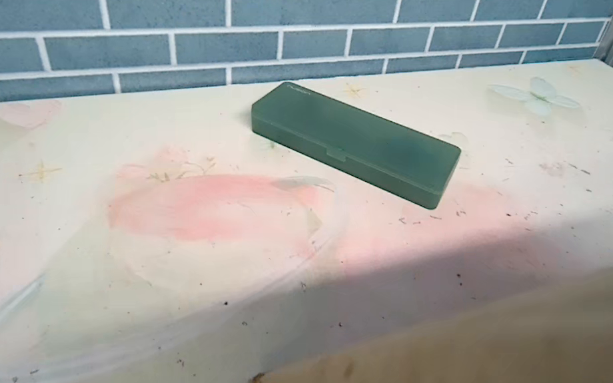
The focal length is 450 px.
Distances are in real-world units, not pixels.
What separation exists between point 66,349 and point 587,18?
80.8cm

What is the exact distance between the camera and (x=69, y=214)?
35.1cm

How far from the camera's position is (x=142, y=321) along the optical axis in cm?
28.8

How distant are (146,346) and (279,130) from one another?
220 mm

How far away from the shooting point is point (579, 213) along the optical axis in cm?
40.2

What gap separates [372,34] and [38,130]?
1.292 ft

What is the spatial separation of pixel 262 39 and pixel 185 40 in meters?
0.089

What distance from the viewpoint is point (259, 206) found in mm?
374

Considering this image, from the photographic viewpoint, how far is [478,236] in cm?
36.8

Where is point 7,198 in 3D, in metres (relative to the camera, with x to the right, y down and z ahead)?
(-0.227, 0.004, 0.357)

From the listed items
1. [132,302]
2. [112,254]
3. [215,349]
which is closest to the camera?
[215,349]

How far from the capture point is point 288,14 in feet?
1.740

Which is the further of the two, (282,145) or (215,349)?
(282,145)

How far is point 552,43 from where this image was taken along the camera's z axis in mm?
701

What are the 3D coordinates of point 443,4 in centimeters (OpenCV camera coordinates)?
(18.6, -23.6, 58.9)

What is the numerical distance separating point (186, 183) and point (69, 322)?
136 mm

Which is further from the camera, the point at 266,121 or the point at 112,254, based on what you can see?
the point at 266,121

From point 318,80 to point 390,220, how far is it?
0.773 feet

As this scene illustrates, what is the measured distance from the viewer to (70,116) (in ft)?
1.454

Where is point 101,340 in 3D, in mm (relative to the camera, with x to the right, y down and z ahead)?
(-120, 82, 277)

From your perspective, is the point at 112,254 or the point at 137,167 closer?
the point at 112,254

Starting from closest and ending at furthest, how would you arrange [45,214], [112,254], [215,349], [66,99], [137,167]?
[215,349] < [112,254] < [45,214] < [137,167] < [66,99]

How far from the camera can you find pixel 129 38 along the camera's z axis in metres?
0.492
